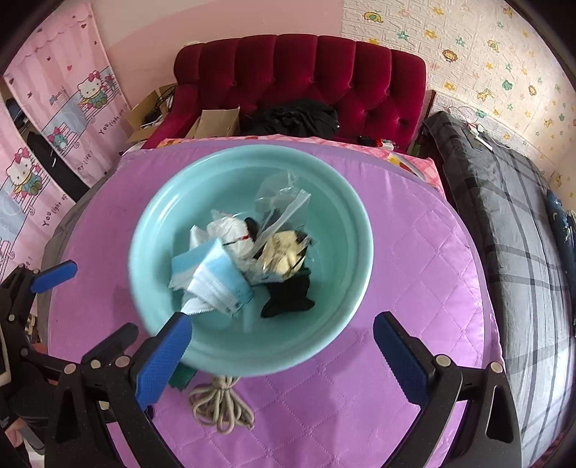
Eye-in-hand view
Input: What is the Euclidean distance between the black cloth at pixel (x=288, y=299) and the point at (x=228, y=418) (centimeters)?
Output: roughly 16.7 centimeters
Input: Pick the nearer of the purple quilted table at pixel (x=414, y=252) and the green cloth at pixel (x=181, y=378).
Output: the green cloth
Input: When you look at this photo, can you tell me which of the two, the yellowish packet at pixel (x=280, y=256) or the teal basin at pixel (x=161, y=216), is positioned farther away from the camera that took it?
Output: the teal basin
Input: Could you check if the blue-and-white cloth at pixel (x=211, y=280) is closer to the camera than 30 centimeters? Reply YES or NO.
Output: YES
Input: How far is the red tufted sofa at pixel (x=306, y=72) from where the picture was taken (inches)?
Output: roughly 29.5 inches
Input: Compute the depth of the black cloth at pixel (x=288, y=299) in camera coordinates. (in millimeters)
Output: roughly 243 millimeters
